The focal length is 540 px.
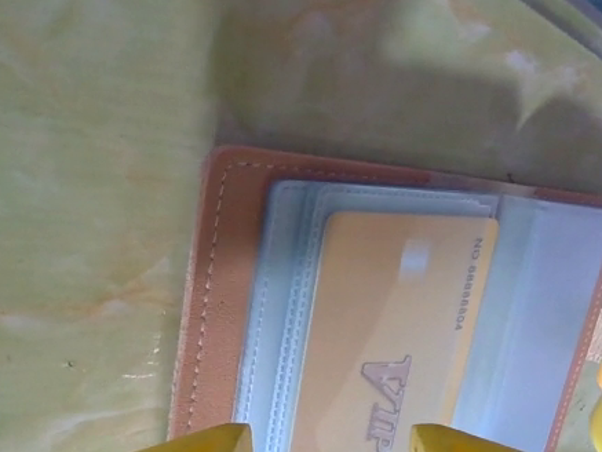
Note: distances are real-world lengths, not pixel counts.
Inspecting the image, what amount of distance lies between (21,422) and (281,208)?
60 millimetres

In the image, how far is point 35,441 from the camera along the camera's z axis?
0.322 ft

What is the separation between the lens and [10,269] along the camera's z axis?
0.089m

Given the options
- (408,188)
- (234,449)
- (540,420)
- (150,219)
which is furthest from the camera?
(540,420)

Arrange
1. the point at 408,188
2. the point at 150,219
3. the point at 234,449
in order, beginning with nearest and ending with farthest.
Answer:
the point at 234,449 → the point at 150,219 → the point at 408,188

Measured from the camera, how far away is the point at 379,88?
12.1 centimetres

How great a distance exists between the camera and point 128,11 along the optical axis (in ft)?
0.293

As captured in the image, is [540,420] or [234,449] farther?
[540,420]

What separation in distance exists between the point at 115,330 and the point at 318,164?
0.168ft

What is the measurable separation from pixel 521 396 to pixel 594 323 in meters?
0.045

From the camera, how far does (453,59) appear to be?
131mm

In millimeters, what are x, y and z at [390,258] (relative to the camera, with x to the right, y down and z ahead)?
(20, 7, 119)

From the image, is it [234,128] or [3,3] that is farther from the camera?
[234,128]

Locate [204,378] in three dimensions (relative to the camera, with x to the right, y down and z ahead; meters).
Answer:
(-0.019, 0.030, 0.107)

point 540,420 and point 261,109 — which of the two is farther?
point 540,420

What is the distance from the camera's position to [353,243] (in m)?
0.113

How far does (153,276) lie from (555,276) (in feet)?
0.394

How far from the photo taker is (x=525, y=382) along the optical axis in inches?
6.54

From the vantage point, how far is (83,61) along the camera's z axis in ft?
0.286

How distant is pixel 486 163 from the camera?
0.483 ft

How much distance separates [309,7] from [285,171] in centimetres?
3.2

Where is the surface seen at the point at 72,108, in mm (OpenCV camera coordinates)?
(-36, -19, 88)

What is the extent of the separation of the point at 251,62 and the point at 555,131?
0.104m
